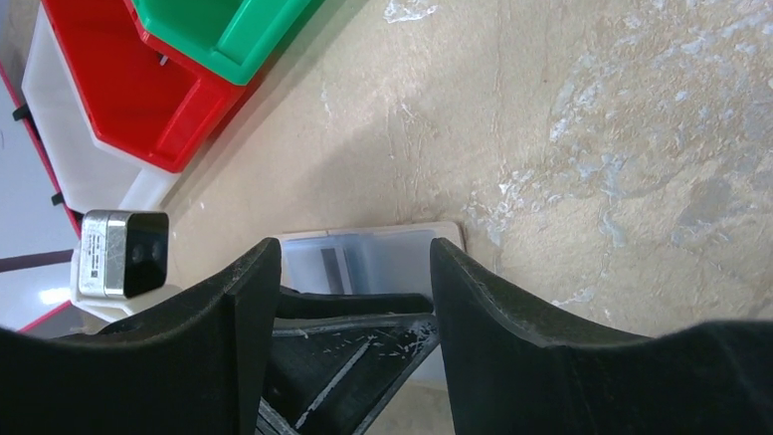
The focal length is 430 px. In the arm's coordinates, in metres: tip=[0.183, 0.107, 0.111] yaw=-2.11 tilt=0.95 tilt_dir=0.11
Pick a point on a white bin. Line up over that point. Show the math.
White bin: at (109, 180)
Spot straight below the gripper: (483, 203)
Gap right in the picture ≈ -0.382 m
Gap up in the picture ≈ -0.019 m, after correcting for the viewing angle (in raw pixels, the point is above the landing spot)
Picture right, in the arm's axes = (cos(yaw), sin(yaw)) = (cos(-2.11), sin(-2.11)) = (-0.513, -0.858)
Picture up, in the arm's axes = (-sin(yaw), cos(yaw)) = (0.858, -0.513)
Move = gap right × picture right + gap up × picture up = -0.382 × (-0.513, -0.858) + (-0.019) × (0.858, -0.513) = (0.180, 0.338) m
New position = tip + move = (0.183, 0.107) + (0.180, 0.338) = (0.363, 0.445) m
Length of the move = √(0.180² + 0.338²) = 0.383 m
Lined up to begin with (within 0.02 m)? 0.383 ≥ 0.02, so no
